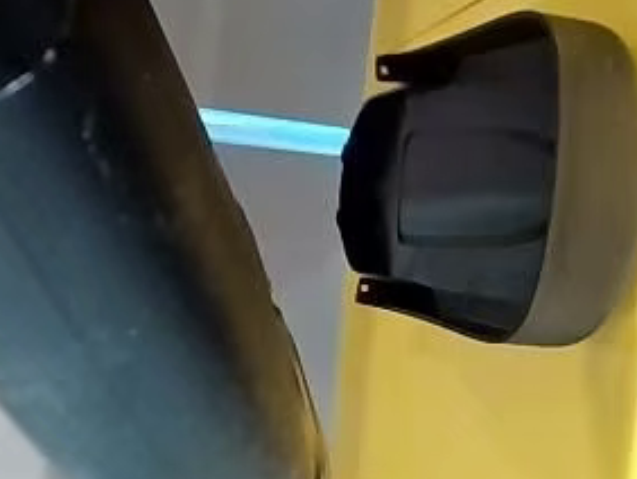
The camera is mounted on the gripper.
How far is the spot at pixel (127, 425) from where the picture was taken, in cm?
About 8cm.
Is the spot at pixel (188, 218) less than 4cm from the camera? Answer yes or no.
No.
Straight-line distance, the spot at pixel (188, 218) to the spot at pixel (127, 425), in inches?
About 1in.
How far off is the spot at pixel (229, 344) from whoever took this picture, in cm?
About 8cm.
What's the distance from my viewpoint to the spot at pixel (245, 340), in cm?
About 9cm.
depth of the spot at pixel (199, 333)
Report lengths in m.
About 0.08m.
